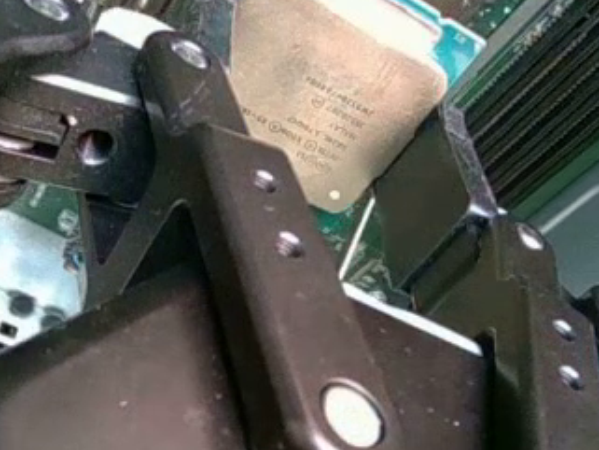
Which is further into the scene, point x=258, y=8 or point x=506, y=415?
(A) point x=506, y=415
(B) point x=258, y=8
B
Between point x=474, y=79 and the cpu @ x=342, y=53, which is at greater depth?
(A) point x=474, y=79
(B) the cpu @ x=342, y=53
A
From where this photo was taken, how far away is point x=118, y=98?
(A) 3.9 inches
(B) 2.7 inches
A
